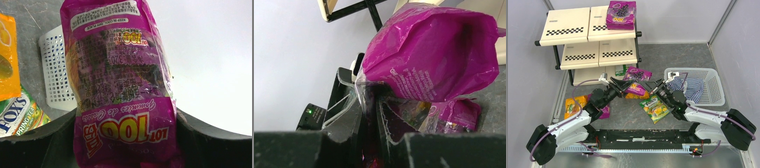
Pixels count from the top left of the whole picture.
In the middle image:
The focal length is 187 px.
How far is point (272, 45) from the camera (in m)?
0.69
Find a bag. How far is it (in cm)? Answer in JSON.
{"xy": [432, 51], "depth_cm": 10.1}
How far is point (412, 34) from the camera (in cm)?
10.0
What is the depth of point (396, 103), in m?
0.12
